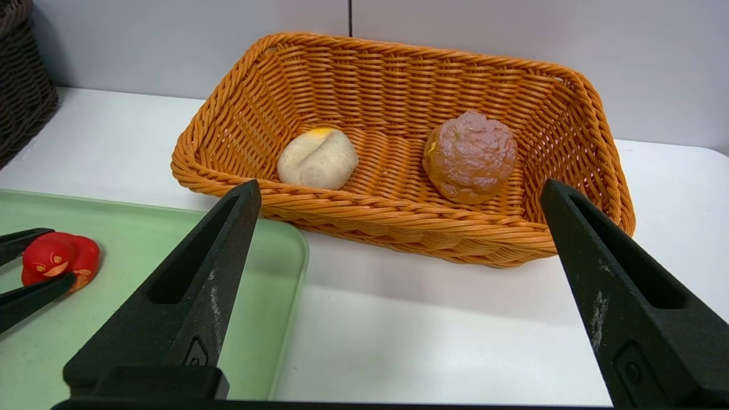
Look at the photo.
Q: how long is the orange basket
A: 0.294m.
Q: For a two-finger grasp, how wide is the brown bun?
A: 0.072m.
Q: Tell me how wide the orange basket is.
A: 0.179m.
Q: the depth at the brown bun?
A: 0.283m.
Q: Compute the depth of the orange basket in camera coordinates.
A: 0.354m.
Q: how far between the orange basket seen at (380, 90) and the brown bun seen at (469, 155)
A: 0.121m.
